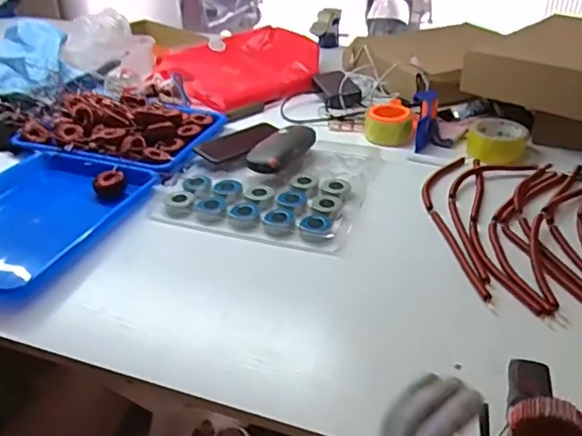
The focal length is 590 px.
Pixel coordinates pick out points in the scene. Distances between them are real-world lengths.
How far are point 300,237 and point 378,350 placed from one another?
7.59 inches

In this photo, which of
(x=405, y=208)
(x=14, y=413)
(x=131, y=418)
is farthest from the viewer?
(x=14, y=413)

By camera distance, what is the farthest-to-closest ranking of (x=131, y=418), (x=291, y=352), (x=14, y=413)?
(x=14, y=413) → (x=131, y=418) → (x=291, y=352)

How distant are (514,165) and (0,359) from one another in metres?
1.253

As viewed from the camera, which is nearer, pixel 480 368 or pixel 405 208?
pixel 480 368

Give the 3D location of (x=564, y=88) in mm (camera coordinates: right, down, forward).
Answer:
(451, -215, 973)

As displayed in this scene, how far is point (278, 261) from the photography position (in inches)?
31.05

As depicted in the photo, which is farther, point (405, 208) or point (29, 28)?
point (29, 28)

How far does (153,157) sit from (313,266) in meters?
0.352

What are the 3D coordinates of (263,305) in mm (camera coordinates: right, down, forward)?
(-35, 113, 754)

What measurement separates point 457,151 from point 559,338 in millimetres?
438

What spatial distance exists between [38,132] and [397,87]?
2.362ft

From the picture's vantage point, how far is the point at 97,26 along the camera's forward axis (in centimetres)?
140.0

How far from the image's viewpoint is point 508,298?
2.256 ft

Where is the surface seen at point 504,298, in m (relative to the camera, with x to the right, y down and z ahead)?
(0.250, 0.094, 0.689)

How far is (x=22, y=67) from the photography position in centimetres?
116.0

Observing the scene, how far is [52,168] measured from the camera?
3.150 ft

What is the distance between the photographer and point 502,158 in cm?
97.6

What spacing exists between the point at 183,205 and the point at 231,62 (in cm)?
58.2

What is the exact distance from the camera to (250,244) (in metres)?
0.806

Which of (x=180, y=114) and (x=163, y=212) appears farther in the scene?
(x=180, y=114)

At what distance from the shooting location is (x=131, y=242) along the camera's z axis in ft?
2.616

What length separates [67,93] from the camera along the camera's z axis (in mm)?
1150
